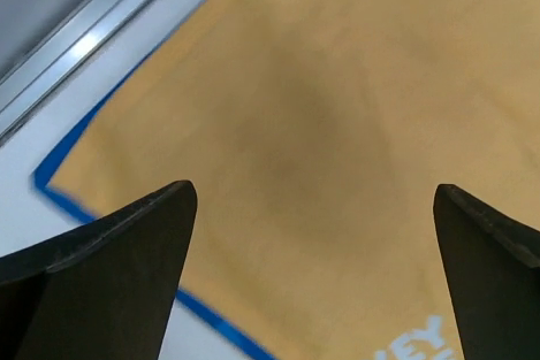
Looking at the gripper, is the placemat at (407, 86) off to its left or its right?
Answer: Right, as far as I can tell.
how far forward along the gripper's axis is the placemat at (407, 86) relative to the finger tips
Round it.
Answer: Approx. 11 cm.
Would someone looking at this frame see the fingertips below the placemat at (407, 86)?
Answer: Yes.
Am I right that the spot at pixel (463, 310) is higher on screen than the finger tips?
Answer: No.
